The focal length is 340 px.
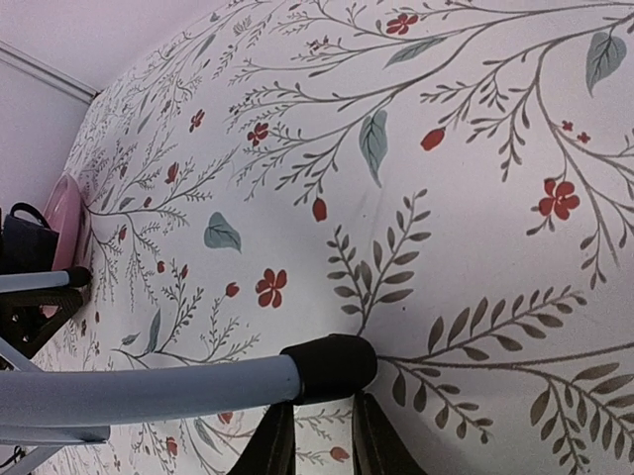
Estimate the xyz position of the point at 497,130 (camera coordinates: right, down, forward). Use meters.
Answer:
(0.059, -0.035, 0.098)

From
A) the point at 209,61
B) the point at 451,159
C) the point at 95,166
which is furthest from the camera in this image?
the point at 95,166

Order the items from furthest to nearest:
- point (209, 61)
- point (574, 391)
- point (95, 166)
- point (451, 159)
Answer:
point (95, 166)
point (209, 61)
point (451, 159)
point (574, 391)

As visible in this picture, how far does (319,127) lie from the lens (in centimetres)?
14.3

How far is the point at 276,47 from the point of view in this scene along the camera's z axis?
0.602 ft

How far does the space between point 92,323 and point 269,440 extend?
0.249 metres

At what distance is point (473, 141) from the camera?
0.102 meters

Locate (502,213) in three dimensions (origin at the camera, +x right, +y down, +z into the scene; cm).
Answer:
(5.5, -0.7, 9.1)

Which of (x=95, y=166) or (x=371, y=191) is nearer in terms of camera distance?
(x=371, y=191)

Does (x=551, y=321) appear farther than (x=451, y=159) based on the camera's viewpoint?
No

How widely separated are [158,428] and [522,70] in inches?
9.52

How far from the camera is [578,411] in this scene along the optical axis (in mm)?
63

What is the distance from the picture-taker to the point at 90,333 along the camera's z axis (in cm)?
23.5

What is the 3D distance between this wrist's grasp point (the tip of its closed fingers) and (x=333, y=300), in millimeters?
38

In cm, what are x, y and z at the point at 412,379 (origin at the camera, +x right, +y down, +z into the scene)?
(2.8, 4.3, 9.3)

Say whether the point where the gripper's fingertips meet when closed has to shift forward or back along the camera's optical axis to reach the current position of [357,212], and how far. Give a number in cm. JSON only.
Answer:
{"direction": "forward", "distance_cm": 2.7}

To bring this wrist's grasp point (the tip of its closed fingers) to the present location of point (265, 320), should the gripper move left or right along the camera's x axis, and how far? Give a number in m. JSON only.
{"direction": "left", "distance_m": 0.022}

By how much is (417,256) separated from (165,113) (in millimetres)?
243

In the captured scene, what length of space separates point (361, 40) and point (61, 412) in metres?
0.178

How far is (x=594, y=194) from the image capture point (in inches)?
2.95

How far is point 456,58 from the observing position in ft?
0.370

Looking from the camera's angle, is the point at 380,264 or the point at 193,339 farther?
the point at 193,339

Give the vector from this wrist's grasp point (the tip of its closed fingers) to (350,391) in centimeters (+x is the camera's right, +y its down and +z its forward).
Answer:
(0.8, -0.6, 0.0)

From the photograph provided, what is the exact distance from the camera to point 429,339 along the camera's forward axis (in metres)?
0.094

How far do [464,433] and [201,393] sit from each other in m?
0.072

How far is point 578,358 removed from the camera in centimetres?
6.8

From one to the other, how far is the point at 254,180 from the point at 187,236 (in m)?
0.054
